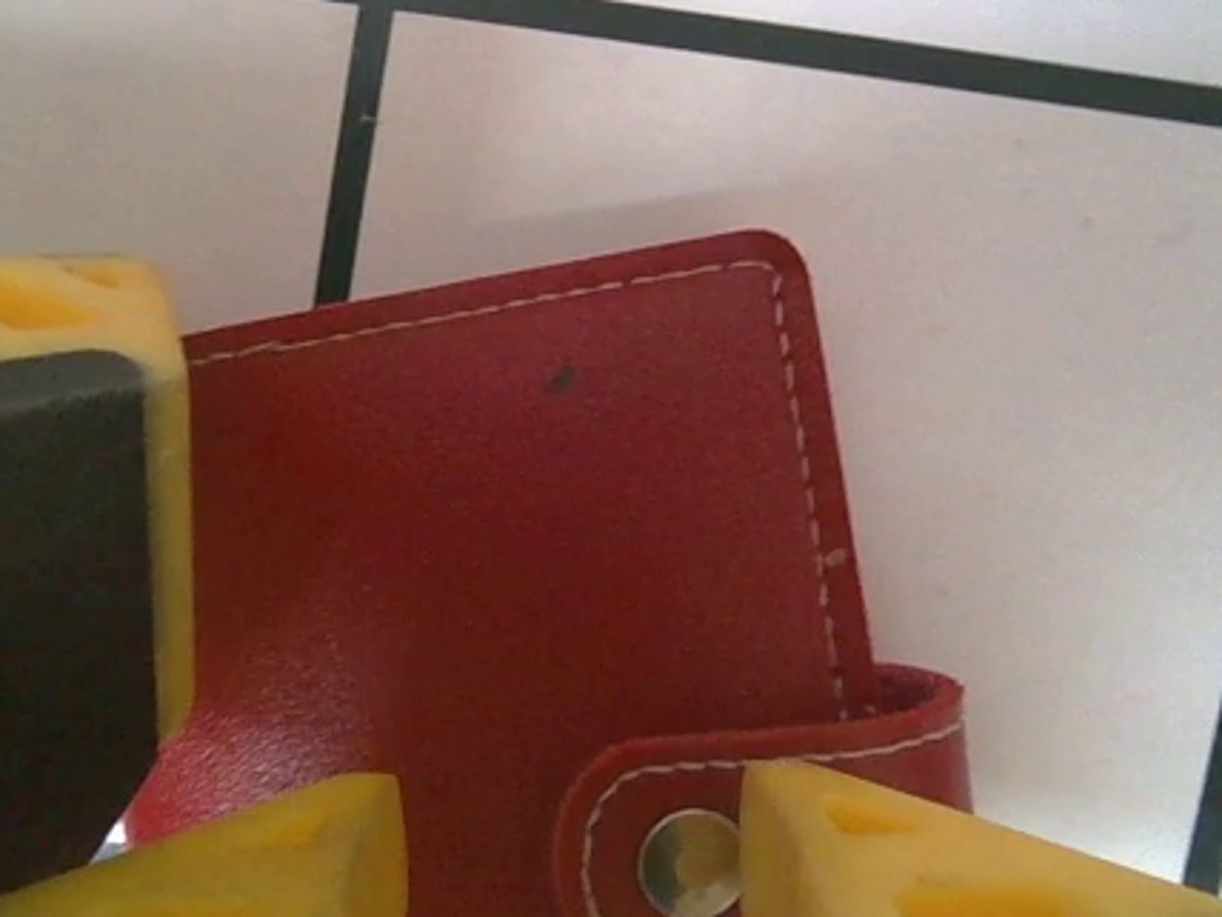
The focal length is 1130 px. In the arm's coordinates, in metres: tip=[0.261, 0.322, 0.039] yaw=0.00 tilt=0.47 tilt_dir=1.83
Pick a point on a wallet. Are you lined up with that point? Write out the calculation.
Wallet: pixel (529, 552)
Going straight down, the gripper lands at: (579, 800)
Error right in the picture ≈ -0.004 m
Error up in the picture ≈ 0.021 m
Picture right, in the arm's axes = (cos(yaw), sin(yaw)) = (cos(0.00), sin(0.00)) = (1.000, 0.000)
Picture up, in the arm's axes = (-sin(yaw), cos(yaw)) = (0.000, 1.000)
Move = error right * picture right + error up * picture up = -0.004 * (1.000, 0.000) + 0.021 * (0.000, 1.000) = (-0.004, 0.021) m
New position = tip + move = (0.261, 0.322) + (-0.004, 0.021) = (0.257, 0.343) m
Length of the move = sqrt((-0.004)^2 + 0.021^2) = 0.021 m
Lined up (within 0.02 m)? 0.021 >= 0.02, so no
